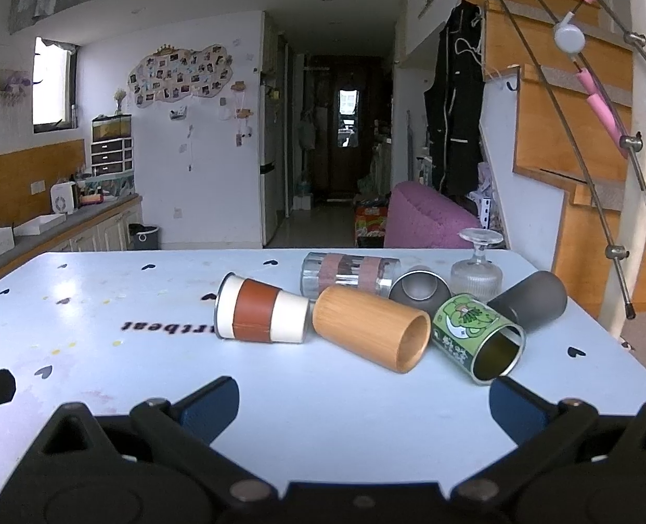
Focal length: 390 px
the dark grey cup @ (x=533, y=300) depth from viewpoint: 431 mm
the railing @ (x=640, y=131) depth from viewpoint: 392 mm
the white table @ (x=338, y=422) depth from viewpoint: 329 mm
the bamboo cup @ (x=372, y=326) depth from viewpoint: 391 mm
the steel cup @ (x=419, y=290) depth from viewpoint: 457 mm
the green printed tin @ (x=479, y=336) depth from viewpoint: 345 mm
